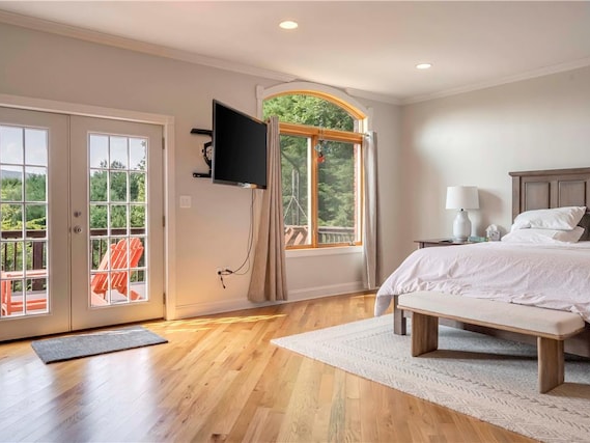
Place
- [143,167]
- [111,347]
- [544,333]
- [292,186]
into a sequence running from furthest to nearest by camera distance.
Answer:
1. [292,186]
2. [143,167]
3. [111,347]
4. [544,333]

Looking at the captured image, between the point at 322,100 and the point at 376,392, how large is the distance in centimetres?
397

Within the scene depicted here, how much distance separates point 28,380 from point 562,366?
3.15m

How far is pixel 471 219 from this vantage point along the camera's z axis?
5699 mm

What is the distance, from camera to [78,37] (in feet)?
12.9

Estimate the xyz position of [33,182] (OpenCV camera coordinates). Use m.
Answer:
(-2.11, -0.32, 3.80)

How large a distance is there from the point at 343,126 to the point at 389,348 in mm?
3298

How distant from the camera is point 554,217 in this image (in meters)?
4.56

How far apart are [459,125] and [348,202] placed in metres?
1.68

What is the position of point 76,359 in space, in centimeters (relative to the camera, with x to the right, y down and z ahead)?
(-151, 95, 324)

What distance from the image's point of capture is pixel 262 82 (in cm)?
508

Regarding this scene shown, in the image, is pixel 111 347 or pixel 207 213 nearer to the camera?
pixel 111 347

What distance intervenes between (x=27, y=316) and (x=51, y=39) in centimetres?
225

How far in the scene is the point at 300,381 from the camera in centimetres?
285

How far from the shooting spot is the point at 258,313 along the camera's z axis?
185 inches

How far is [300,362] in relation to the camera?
10.5 feet

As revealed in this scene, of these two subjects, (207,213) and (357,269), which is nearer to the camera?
(207,213)

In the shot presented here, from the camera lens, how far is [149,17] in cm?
364

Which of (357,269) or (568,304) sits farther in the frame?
(357,269)

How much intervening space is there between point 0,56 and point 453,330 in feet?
13.9

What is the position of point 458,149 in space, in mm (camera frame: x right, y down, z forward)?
(2054, -897, 5860)

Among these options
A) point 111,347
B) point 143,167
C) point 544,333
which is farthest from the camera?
point 143,167

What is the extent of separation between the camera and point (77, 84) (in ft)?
12.9
